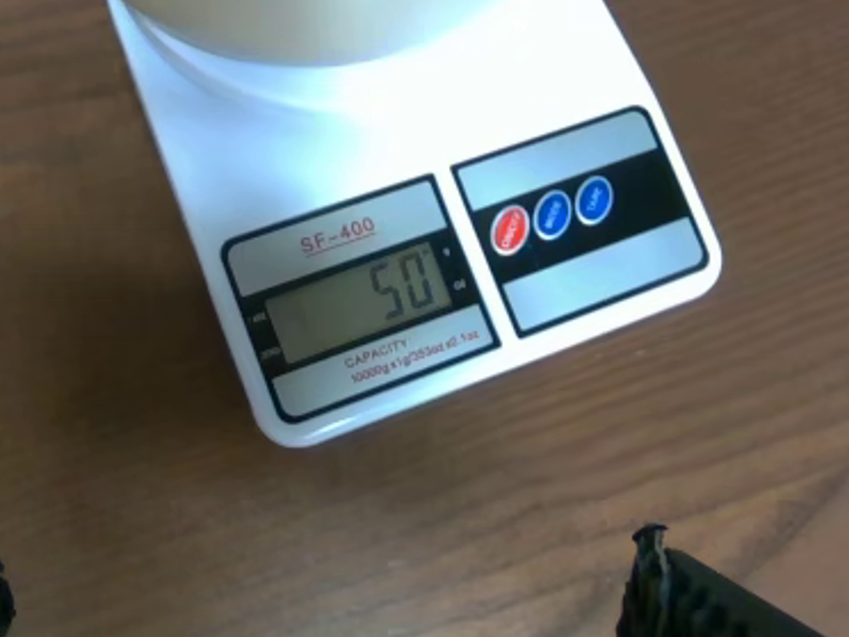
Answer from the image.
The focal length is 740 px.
Which way and how far, on each of its three axes, should the hand travel to reach the scale at pixel (443,213)? No need to be exact.
Answer:
right by 0.04m; up by 0.01m; forward by 0.14m
